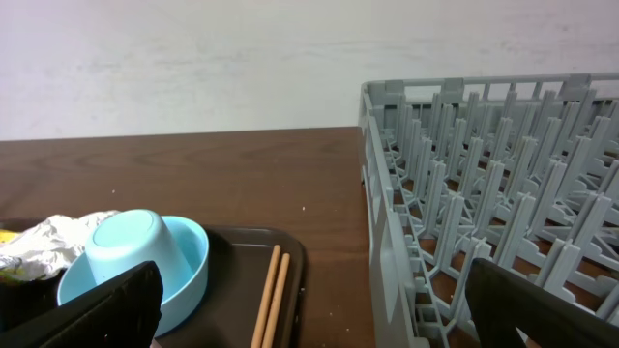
Operator: Does the cup come after or before the image centre in a left-to-right scan?
Robot: Before.
Operator: If I add a logo on one half, which half keeps it off the cup, right or left?
Robot: Right.
Operator: Which side of the image is free of the light-blue bowl at 179,304, right or left?
Robot: Right.
